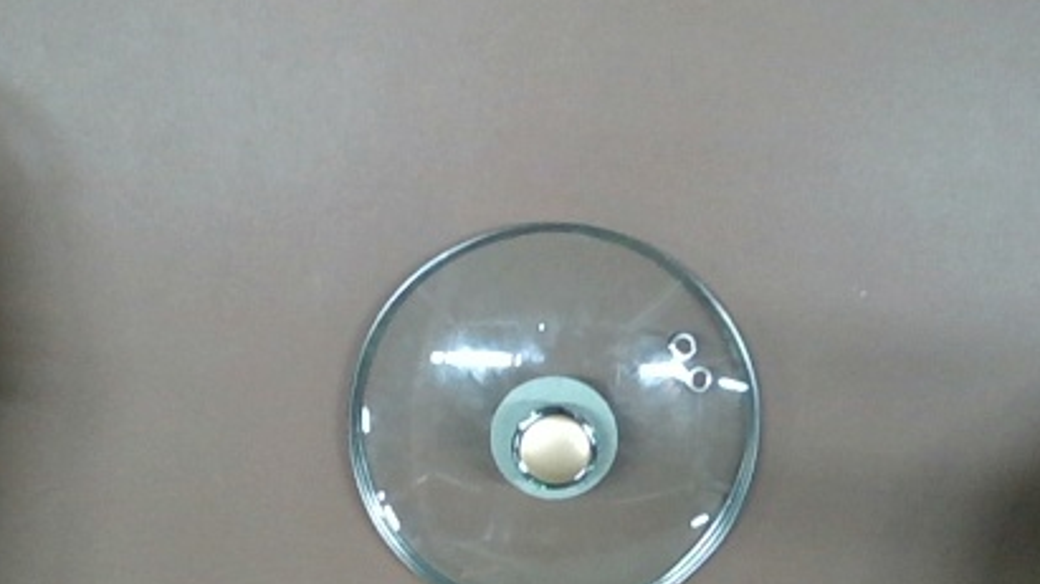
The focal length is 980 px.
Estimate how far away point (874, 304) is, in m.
0.56
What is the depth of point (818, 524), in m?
0.58
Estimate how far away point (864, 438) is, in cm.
57.2
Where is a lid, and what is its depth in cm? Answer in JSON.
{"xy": [555, 405], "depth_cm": 53.3}
